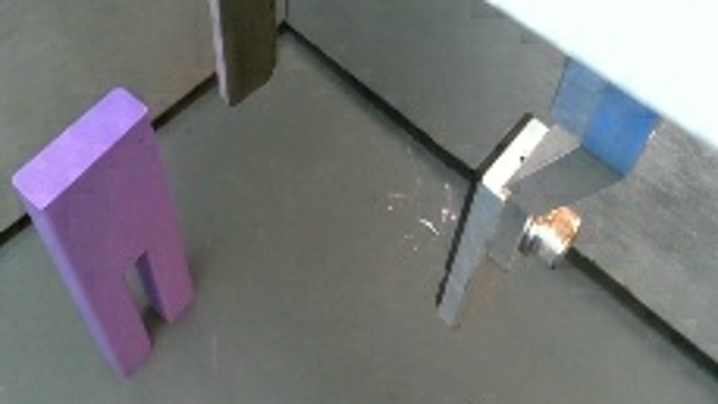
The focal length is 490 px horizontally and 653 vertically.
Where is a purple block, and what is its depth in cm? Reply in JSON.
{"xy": [98, 198], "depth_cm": 19.7}
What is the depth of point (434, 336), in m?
0.267
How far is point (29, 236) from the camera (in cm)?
30.2
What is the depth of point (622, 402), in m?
0.249
